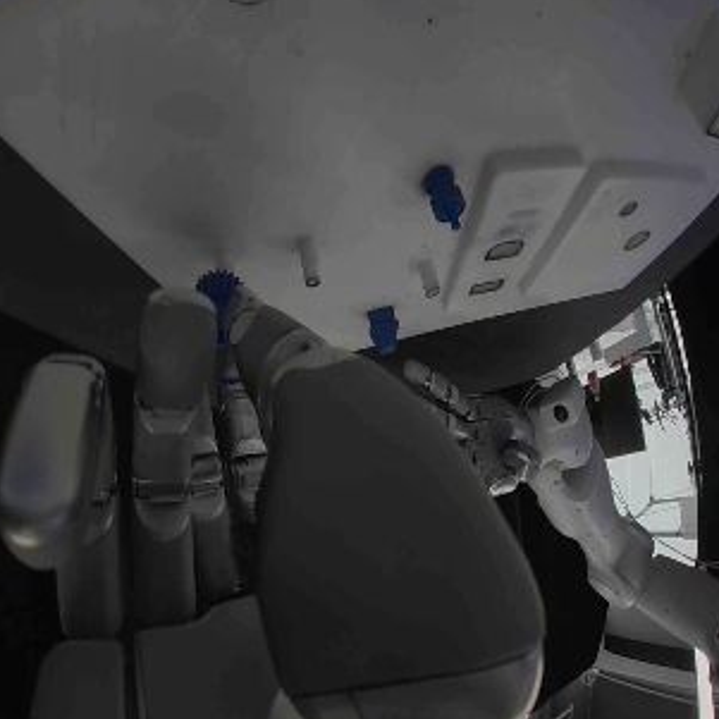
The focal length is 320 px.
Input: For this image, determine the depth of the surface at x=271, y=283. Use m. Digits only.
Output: 0.167
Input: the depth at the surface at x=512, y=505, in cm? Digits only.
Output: 120.0
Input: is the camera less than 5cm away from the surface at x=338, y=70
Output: No.
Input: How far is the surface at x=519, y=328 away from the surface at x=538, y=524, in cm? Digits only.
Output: 111.3
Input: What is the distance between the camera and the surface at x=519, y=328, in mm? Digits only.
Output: 334
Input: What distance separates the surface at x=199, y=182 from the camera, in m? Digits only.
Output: 0.101
